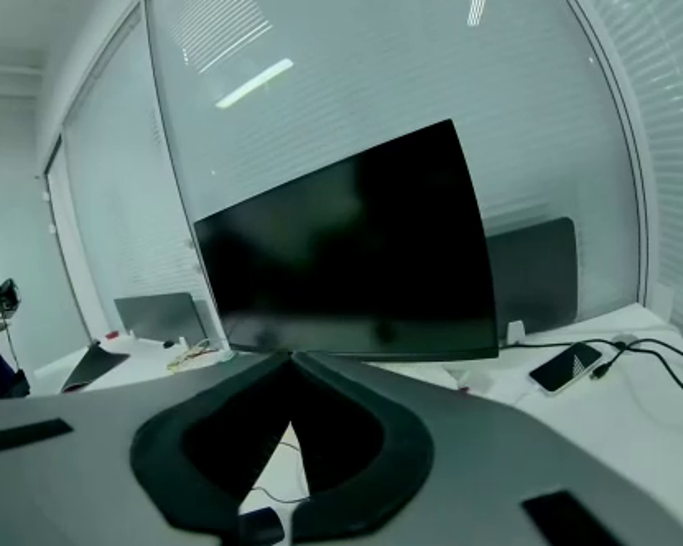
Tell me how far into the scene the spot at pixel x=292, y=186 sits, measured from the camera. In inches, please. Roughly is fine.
~17in
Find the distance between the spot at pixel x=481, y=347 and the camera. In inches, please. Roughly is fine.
~15in
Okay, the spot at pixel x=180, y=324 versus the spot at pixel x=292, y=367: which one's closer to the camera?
the spot at pixel x=292, y=367
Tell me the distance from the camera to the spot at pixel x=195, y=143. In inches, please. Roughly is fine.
~25in
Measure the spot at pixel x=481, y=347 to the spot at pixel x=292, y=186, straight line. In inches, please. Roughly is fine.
~17in
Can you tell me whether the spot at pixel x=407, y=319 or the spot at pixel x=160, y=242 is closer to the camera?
the spot at pixel x=407, y=319
